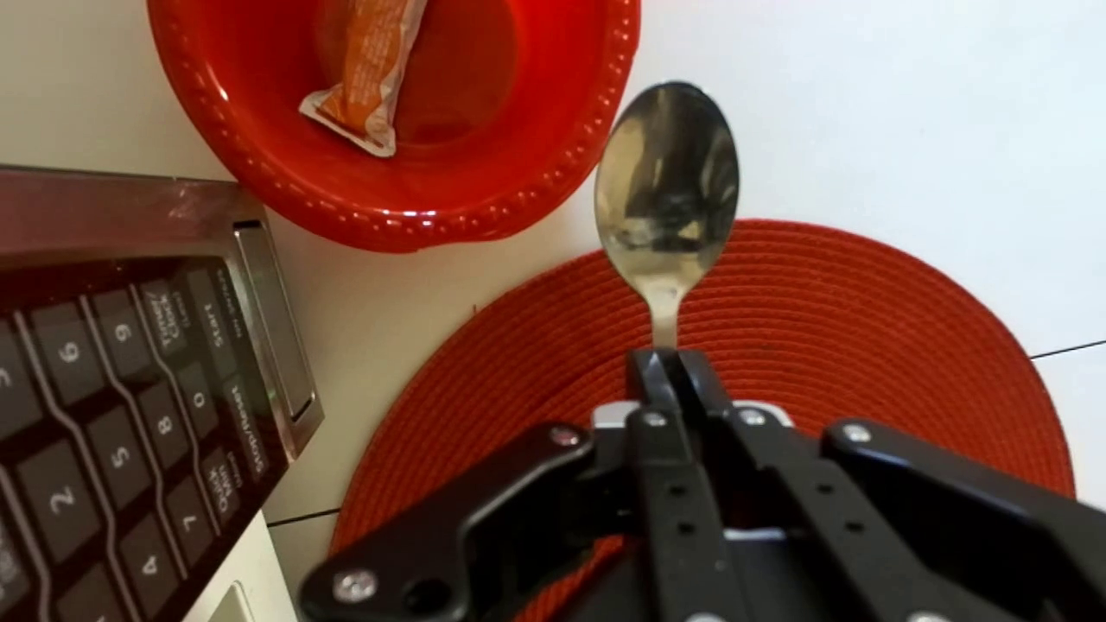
- What's the distance from my viewpoint to the mat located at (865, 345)?
- 28.6 cm
- What's the distance from my viewpoint to the spoon?
- 16.5 cm
- What's the distance from my viewpoint to the bowl?
- 23.5 cm
- The spoon less wide than 8 cm? Write 1 for yes and 0 for no.
- 1
